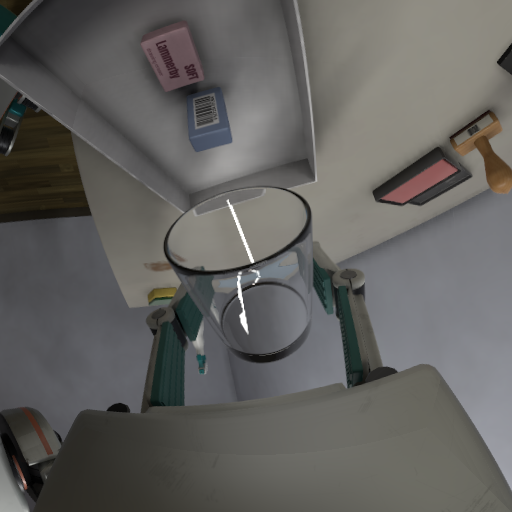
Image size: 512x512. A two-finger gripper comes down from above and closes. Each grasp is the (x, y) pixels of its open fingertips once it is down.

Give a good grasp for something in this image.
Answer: [[167, 111], [243, 97]]

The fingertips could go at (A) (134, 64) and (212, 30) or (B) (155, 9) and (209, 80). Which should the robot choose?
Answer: A

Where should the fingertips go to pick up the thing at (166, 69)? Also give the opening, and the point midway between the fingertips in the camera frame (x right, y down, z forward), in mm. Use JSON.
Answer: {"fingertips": [[133, 68], [219, 39]], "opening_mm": 44, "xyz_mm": [-39, -97, 88]}

